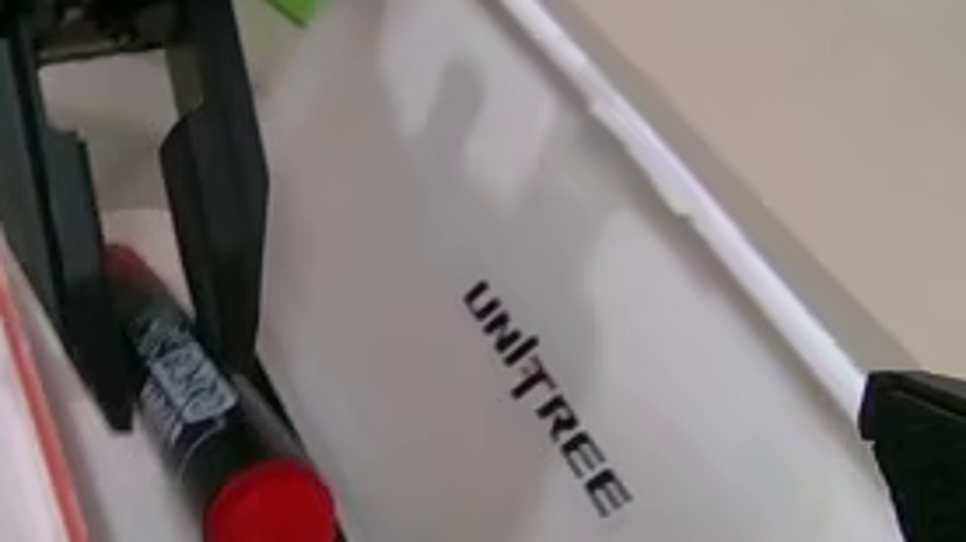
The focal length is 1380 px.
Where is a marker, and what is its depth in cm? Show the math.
Pixel: (264, 512)
Opposite edges: (155, 441), (255, 388)
Size in pixels = sqrt((255 - 155)^2 + (441 - 388)^2) = 113 px
Actual size ≈ 1.8 cm
Depth = focal length * actual size / size in pixels = 1380 * 1.8 / 113 = 22.0 cm
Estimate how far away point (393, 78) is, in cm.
27.6
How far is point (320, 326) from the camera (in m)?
0.289
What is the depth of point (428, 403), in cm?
26.0
